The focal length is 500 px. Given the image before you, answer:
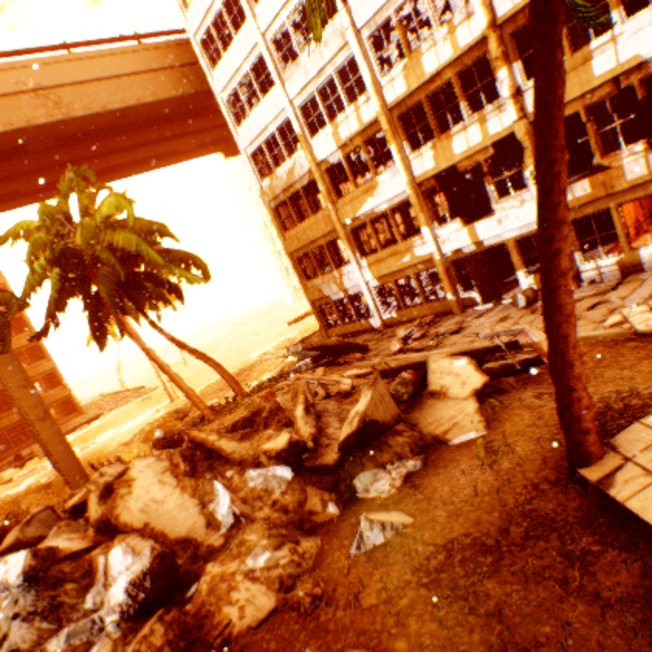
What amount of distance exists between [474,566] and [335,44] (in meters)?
20.9

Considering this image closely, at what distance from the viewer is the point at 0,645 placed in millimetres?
7338

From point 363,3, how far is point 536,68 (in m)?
16.1

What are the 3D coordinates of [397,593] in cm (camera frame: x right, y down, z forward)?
(93, 354, 616)

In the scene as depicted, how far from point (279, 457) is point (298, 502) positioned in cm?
89

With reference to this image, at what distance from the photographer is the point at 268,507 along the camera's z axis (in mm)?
8732

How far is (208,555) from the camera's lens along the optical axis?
8369 mm

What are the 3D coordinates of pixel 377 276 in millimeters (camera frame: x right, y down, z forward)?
(2438, -2210, 24771)

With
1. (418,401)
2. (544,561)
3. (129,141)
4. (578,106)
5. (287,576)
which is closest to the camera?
(544,561)

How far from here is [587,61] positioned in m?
15.5

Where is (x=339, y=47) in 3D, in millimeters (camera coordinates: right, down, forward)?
(488, -10862, 21321)

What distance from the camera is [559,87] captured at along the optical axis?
245 inches

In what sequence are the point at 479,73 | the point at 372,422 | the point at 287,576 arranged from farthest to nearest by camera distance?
the point at 479,73 > the point at 372,422 > the point at 287,576

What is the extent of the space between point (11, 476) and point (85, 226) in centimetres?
2173

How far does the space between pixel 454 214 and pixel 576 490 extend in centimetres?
3326

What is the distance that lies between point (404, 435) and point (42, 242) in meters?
17.1

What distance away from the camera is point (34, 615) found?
24.9 ft

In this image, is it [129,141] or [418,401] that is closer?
[418,401]

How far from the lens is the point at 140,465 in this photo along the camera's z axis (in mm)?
10288

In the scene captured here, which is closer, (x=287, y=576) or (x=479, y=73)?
(x=287, y=576)

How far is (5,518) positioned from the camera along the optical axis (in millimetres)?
15474

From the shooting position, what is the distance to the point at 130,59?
2869cm
